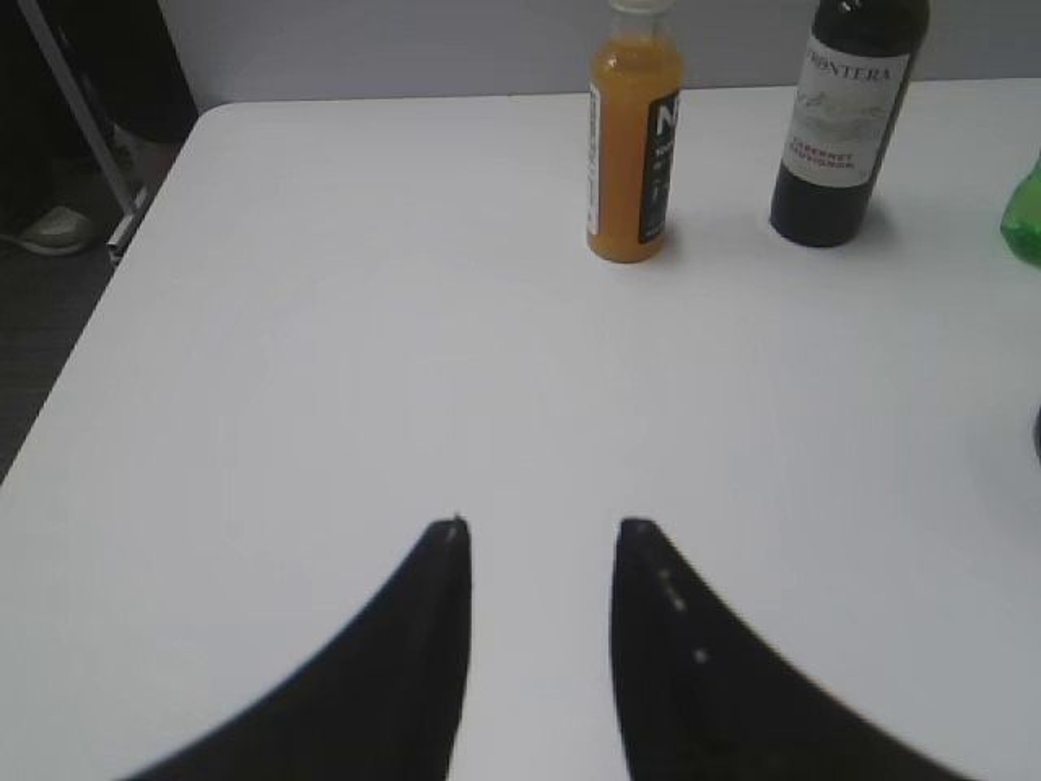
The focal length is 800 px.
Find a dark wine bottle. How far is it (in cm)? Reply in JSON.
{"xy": [849, 121], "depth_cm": 44.7}
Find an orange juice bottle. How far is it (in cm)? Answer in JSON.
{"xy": [636, 137], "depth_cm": 44.7}
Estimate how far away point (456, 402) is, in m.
0.426
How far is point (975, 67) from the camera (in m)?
0.651
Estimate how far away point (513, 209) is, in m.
0.549
